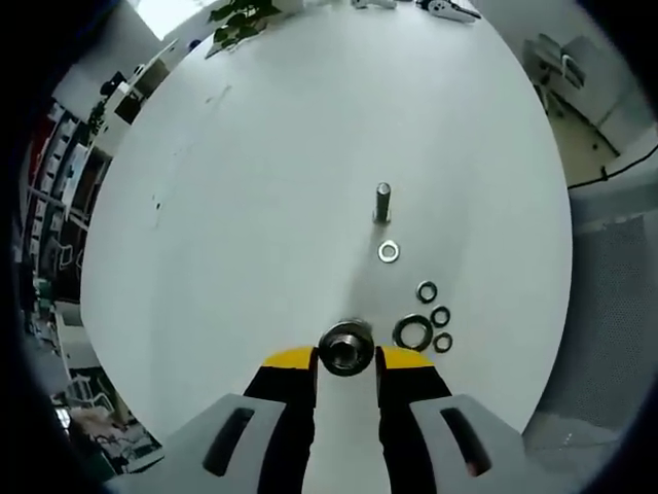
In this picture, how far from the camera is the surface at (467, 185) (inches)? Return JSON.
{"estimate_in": 7.5}
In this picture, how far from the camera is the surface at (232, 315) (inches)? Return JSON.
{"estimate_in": 7.9}
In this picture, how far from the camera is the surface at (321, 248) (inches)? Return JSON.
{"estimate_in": 7.9}
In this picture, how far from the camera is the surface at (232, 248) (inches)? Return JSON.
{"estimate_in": 8.4}
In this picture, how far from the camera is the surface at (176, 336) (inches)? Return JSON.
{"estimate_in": 8.1}
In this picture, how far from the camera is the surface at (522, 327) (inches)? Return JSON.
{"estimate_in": 6.2}
